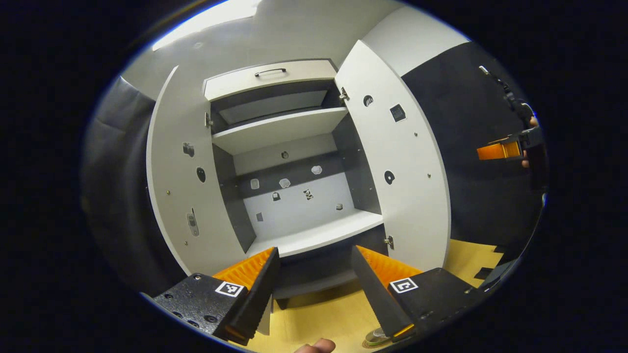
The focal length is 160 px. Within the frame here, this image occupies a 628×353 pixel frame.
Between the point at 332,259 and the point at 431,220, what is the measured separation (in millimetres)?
465

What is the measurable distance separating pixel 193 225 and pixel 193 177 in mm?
113

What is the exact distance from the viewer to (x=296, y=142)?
70.4cm

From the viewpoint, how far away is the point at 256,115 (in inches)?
25.96

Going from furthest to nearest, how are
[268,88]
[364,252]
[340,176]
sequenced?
[340,176], [268,88], [364,252]

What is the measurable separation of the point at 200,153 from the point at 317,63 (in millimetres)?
569

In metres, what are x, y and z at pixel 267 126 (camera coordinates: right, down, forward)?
(-0.151, -0.195, 0.473)

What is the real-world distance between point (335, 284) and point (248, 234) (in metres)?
0.374

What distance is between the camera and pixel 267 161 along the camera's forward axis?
0.670 metres

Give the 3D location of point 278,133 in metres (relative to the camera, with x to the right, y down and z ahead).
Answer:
(-0.131, -0.197, 0.567)

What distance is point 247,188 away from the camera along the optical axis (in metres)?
0.639

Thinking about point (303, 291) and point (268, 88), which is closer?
point (303, 291)

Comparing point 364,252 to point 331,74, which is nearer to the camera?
point 364,252

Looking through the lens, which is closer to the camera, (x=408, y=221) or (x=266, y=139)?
(x=408, y=221)

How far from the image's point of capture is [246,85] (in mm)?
412

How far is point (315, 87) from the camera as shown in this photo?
0.518 m

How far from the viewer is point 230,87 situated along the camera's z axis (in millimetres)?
402

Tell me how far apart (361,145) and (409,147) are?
217 millimetres

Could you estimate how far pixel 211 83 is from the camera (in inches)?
15.32

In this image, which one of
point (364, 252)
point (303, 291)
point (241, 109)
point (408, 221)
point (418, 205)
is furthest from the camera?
point (241, 109)

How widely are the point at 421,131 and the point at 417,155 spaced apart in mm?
59

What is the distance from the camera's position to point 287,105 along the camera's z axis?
63.5 cm

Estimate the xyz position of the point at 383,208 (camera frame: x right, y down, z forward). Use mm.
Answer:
(224, 105, 453)
